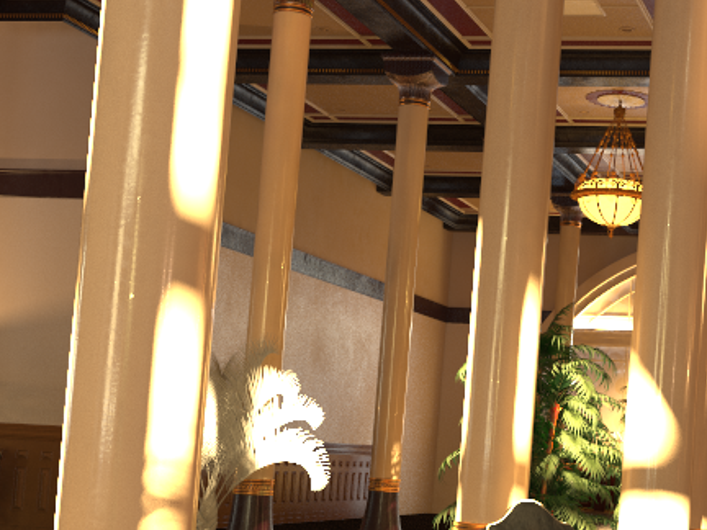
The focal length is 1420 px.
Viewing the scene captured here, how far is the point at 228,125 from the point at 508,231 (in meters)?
3.22

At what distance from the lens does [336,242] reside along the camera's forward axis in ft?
81.4

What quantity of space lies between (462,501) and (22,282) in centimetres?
1187

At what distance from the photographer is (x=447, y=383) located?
30098 mm

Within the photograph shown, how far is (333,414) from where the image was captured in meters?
24.9

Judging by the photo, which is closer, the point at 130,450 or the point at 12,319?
the point at 130,450

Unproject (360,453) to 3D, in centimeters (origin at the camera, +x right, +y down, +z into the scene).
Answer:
(18, 341, 2604)

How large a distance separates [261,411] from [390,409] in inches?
144

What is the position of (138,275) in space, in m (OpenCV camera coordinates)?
(-0.53, 0.03, 3.84)

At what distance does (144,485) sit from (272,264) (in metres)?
10.0

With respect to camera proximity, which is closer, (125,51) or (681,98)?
(125,51)

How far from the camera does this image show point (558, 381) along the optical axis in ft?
25.0

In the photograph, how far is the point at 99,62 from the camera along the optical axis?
402cm

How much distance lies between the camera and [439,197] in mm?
26347

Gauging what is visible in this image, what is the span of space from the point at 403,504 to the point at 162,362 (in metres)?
24.8

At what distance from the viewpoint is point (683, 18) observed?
690 centimetres

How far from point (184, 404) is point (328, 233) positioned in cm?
2066

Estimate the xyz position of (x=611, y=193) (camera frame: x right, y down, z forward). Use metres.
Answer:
(3.36, -0.96, 18.71)

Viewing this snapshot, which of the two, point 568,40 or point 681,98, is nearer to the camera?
point 681,98

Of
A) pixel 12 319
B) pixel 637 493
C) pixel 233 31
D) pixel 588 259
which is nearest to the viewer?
pixel 233 31

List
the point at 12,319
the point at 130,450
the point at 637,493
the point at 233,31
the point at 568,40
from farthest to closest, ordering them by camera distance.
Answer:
the point at 12,319, the point at 568,40, the point at 637,493, the point at 233,31, the point at 130,450

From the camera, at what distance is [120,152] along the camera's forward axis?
3896 mm

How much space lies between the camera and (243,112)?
21.6m
